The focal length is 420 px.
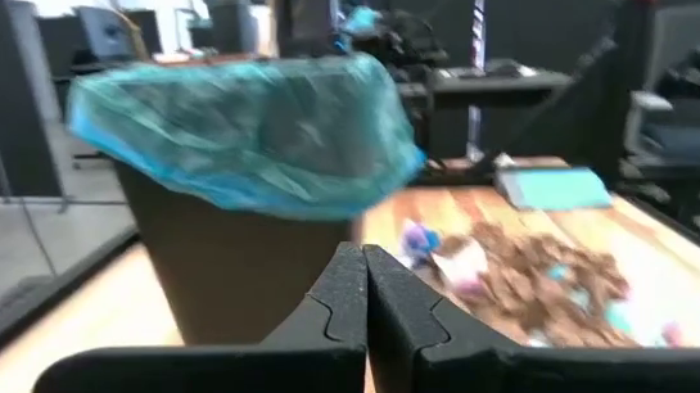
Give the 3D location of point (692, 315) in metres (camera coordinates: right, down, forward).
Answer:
(0.299, 0.104, 0.376)

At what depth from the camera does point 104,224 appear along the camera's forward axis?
8.217 feet

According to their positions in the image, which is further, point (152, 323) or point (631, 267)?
point (631, 267)

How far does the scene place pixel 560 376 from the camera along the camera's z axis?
0.119ft

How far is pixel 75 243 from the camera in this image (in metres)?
2.271

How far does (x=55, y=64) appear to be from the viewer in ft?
9.941

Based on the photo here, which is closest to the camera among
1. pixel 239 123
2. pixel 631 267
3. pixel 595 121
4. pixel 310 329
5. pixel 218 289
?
pixel 310 329

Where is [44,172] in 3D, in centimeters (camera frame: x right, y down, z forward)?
(-225.4, -17.5, 293.0)

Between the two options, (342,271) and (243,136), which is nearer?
(342,271)

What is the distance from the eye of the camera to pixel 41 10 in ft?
9.639

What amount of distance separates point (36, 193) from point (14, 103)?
0.662 metres

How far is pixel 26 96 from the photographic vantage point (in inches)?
107.97

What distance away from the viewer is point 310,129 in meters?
0.239

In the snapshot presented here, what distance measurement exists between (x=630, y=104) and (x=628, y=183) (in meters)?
0.141

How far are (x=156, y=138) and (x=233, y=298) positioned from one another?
0.129m

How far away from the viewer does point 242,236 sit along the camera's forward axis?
0.276 meters

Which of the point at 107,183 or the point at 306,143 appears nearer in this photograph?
the point at 306,143

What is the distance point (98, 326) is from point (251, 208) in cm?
24.2

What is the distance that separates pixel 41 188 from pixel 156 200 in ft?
11.330

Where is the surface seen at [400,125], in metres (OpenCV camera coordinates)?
(0.031, -0.044, 0.261)

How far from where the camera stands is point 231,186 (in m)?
0.247

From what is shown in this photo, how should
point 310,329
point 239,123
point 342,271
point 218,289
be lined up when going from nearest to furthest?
1. point 310,329
2. point 342,271
3. point 239,123
4. point 218,289

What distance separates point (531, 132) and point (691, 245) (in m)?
0.375
